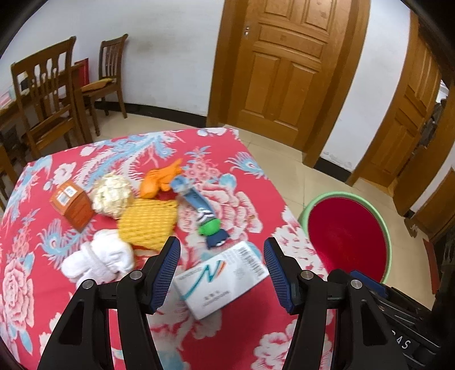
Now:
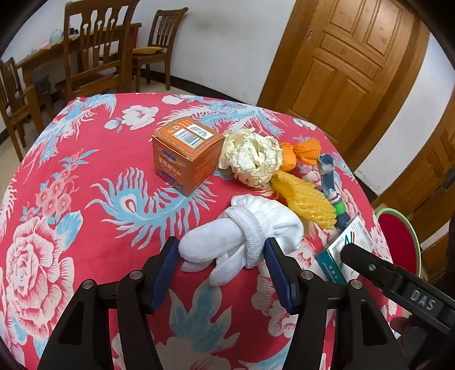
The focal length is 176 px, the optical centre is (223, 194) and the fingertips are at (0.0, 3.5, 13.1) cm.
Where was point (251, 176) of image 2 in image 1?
[107, 213]
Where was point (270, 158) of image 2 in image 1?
[113, 196]
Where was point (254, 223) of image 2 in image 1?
[89, 253]
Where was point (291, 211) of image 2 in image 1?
[122, 241]
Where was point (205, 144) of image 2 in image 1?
[70, 201]
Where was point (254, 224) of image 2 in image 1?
[90, 254]
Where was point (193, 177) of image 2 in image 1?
[73, 222]
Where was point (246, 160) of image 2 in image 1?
[97, 202]
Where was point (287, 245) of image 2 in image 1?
[122, 267]
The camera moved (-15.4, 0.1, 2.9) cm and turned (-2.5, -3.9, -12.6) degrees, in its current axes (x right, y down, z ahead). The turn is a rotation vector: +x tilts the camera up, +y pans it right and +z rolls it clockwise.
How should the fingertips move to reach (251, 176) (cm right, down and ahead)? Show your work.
In image 1: (107, 213)
Lens distortion: too large to triangulate
Depth by eye ≈ 15.6 cm
Right of the camera = (x − centre x) × depth ÷ focal length = (251 − 223) × 15.6 ÷ 176 = 2.5 cm
Down from the camera = (y − centre y) × depth ÷ focal length = (176 − 194) × 15.6 ÷ 176 = -1.6 cm
Offset = (right, down, depth) − fingertips = (2.5, -1.6, 15.6) − (0.0, 3.5, 13.1) = (2.5, -5.1, 2.5) cm
Between the fingers? no
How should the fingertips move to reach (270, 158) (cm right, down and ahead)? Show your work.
In image 1: (113, 196)
Lens distortion: too large to triangulate
Depth by eye ≈ 15.4 cm
Right of the camera ≈ 4.3 cm
Down from the camera ≈ -3.3 cm
Offset = (right, down, depth) − fingertips = (4.3, -3.3, 15.4) − (0.0, 3.5, 13.1) = (4.3, -6.8, 2.3) cm
Between the fingers? no
